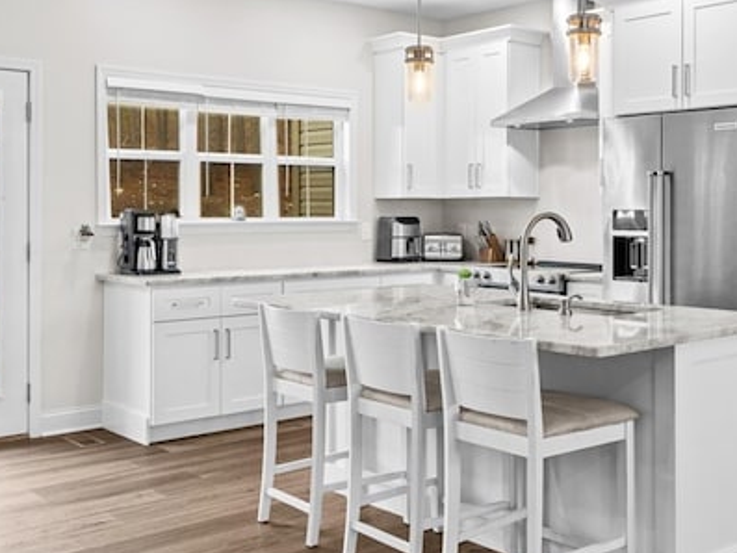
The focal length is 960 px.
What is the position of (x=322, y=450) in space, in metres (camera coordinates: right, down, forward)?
(-0.17, 0.66, 3.69)

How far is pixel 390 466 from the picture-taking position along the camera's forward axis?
3958 millimetres

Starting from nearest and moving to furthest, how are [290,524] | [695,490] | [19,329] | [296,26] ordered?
1. [695,490]
2. [290,524]
3. [19,329]
4. [296,26]

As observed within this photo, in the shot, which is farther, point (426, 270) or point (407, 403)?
point (426, 270)

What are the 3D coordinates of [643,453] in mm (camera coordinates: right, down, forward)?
(873, 563, 3039)

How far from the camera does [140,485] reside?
4.55 meters

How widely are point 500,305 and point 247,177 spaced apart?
2.95 metres

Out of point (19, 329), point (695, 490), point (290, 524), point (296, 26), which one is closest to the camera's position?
point (695, 490)

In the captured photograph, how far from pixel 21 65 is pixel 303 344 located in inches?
107

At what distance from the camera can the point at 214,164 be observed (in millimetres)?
6150

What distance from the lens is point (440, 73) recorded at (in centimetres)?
680

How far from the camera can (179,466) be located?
4.87m

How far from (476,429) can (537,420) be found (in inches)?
10.4

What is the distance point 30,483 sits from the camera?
459cm

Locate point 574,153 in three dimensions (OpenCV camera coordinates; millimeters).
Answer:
(1390, -833, 6393)

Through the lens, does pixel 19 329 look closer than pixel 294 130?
Yes

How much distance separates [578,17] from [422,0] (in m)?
3.61

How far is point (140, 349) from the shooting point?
535 centimetres

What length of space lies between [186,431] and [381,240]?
2.14m

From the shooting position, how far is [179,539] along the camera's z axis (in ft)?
12.4

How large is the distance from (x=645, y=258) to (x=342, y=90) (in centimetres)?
261

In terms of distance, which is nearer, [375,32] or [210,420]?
[210,420]

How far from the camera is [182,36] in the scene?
590 centimetres
